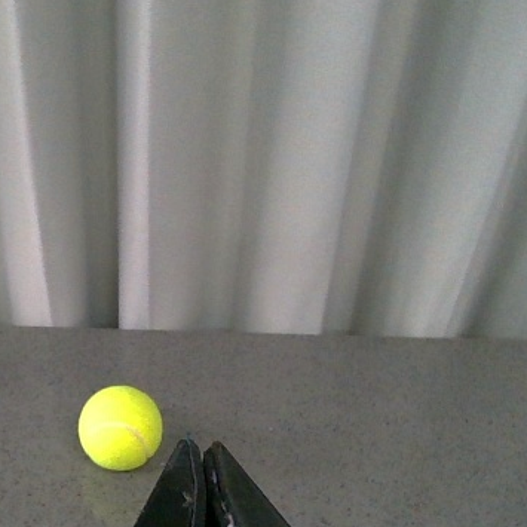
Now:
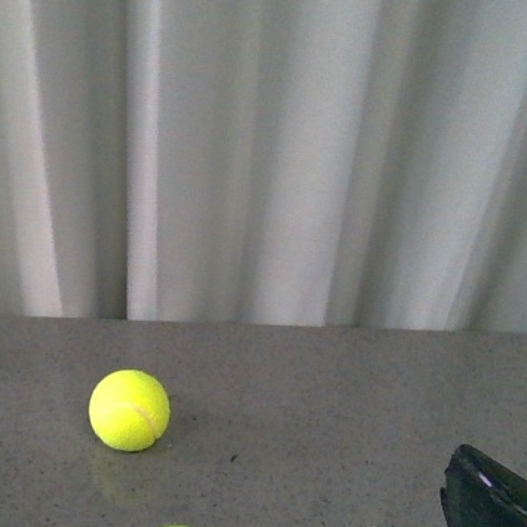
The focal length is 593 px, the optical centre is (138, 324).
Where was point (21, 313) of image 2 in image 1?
[9, 323]
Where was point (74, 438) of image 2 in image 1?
[64, 457]
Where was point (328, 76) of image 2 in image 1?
[325, 78]
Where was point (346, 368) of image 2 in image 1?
[344, 379]
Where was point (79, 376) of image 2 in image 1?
[69, 389]
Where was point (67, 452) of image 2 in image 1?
[56, 471]
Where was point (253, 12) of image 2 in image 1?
[246, 12]
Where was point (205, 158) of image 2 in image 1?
[198, 162]
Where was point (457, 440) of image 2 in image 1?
[459, 454]
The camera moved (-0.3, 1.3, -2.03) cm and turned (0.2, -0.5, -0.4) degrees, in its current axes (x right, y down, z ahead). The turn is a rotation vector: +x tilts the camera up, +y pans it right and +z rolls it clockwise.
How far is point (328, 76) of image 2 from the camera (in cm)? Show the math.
Same point in image 1: (325, 78)
Lens distortion: small
Corrected for the turn = (325, 78) rotated by (-0.2, 0.5, 0.4) degrees = (332, 81)
Disparity in y = 81 - 76 = 5 px, too small to triangulate
Depth ≈ 55.6 cm
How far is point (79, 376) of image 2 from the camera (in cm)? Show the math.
Same point in image 1: (69, 389)
Lens distortion: small
Corrected for the turn = (69, 389) rotated by (-0.2, 0.5, 0.4) degrees = (74, 391)
Disparity in y = 391 - 376 = 15 px
Pixels from centre = 391 - 324 = 67 px
Depth = (focal length * move down - pixels from centre * move ahead) / disparity = (593 * 1.3 - 67 * (-2.03)) / 15 = (770.9 - (-136.01)) / 15 = 906.91 / 15 = 60.5 cm
